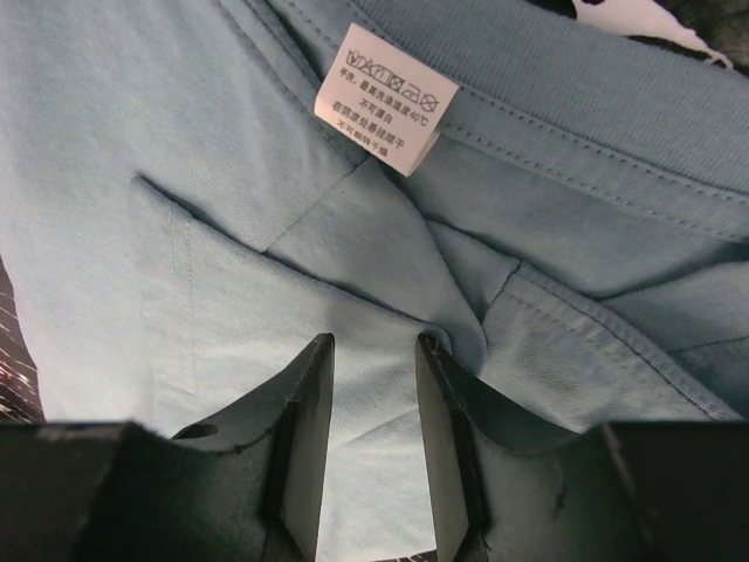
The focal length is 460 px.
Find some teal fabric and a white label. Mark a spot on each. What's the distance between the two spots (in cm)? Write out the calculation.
Teal fabric: at (193, 227), depth ≈ 15.4 cm
White label: at (383, 98), depth ≈ 10.0 cm
Offset in the image plane ≈ 6.7 cm
Depth offset = 15.4 - 10.0 = 5.4 cm
Total distance = √(offset in the image plane² + depth offset²) = √(6.7² + 5.4²) = 8.6 cm
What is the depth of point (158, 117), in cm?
13.6
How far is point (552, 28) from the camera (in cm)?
8.8
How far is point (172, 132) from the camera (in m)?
0.138
